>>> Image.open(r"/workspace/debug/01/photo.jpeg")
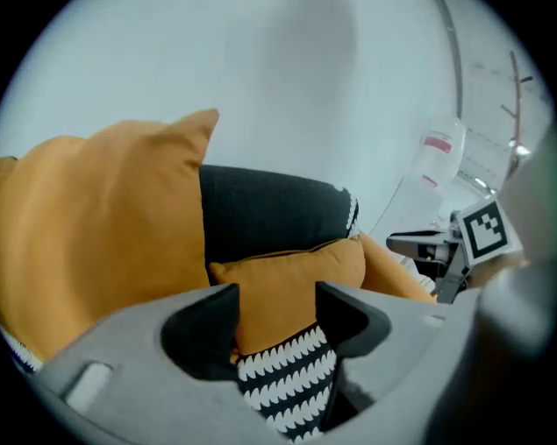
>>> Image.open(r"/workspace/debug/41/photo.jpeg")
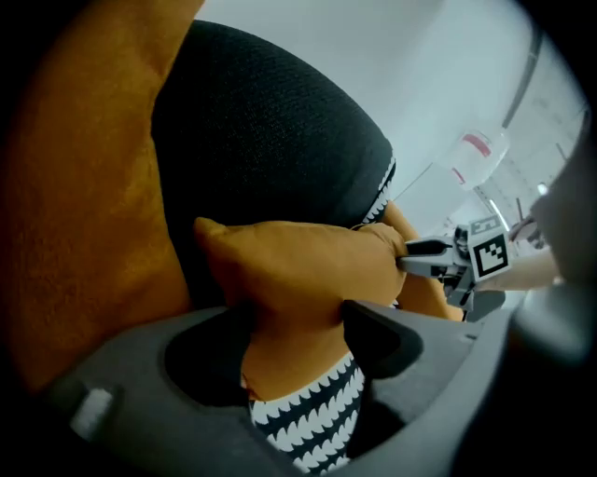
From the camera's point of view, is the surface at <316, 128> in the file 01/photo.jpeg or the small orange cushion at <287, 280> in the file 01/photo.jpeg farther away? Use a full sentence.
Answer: Of the small orange cushion at <287, 280> in the file 01/photo.jpeg and the surface at <316, 128> in the file 01/photo.jpeg, the one farther from the camera is the surface at <316, 128> in the file 01/photo.jpeg.
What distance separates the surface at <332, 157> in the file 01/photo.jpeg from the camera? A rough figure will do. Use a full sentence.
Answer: The camera is separated from the surface at <332, 157> in the file 01/photo.jpeg by 12 inches.
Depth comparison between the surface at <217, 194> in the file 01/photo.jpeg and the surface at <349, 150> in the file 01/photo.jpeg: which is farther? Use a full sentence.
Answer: Of the two, the surface at <217, 194> in the file 01/photo.jpeg and the surface at <349, 150> in the file 01/photo.jpeg, the farther is the surface at <349, 150> in the file 01/photo.jpeg.
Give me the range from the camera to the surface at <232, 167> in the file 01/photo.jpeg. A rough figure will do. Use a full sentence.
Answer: From the lens, the surface at <232, 167> in the file 01/photo.jpeg is about 8 inches away.
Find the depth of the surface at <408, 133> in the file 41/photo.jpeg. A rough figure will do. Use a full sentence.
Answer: The surface at <408, 133> in the file 41/photo.jpeg appears at a camera distance of 12 inches.
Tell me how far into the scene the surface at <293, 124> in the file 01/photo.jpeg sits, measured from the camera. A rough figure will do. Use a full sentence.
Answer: The photo places the surface at <293, 124> in the file 01/photo.jpeg at a depth of 9 inches.
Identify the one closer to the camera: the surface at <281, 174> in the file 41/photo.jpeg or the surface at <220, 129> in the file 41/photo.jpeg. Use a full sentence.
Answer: The nearer to the camera, of the surface at <281, 174> in the file 41/photo.jpeg and the surface at <220, 129> in the file 41/photo.jpeg, is the surface at <220, 129> in the file 41/photo.jpeg.
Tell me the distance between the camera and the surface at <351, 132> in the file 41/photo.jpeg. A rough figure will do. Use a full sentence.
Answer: The surface at <351, 132> in the file 41/photo.jpeg has a depth from the camera of 7 inches.
